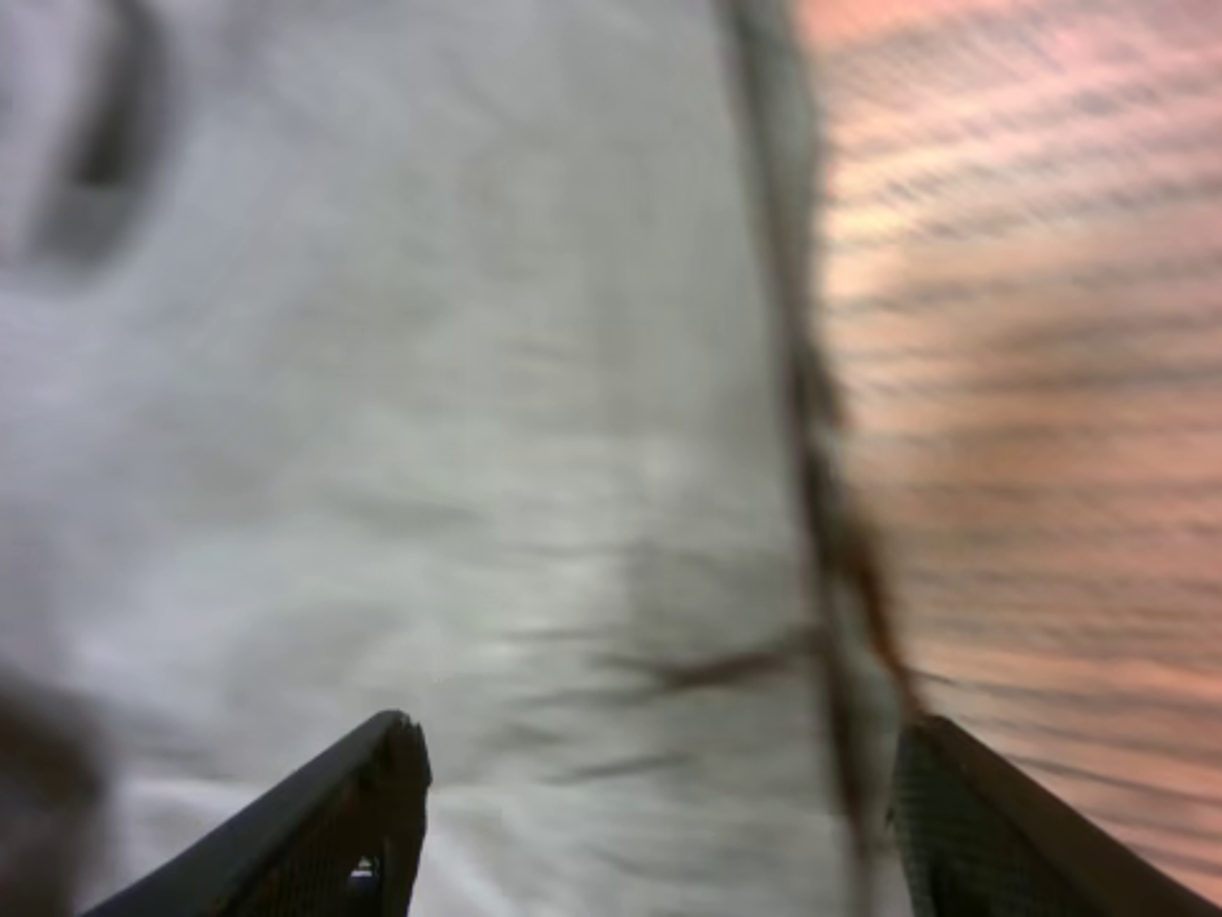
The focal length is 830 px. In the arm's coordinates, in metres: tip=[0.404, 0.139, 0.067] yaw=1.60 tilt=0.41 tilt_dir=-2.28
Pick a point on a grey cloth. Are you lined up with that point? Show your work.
Grey cloth: at (362, 459)
Where the gripper would land: (773, 573)
Offset right in the picture ≈ -0.099 m
Offset up in the picture ≈ 0.018 m
Picture right, in the arm's axes = (cos(yaw), sin(yaw)) = (cos(1.60), sin(1.60)) = (-0.029, 1.000)
Picture up, in the arm's axes = (-sin(yaw), cos(yaw)) = (-1.000, -0.029)
Move = offset right × picture right + offset up × picture up = -0.099 × (-0.029, 1.000) + 0.018 × (-1.000, -0.029) = (-0.015, -0.100) m
New position = tip + move = (0.404, 0.139) + (-0.015, -0.100) = (0.389, 0.039) m
Distance to move = √((-0.015)² + (-0.100)²) = 0.101 m
Lined up (within 0.02 m)? 0.101 ≥ 0.02, so no
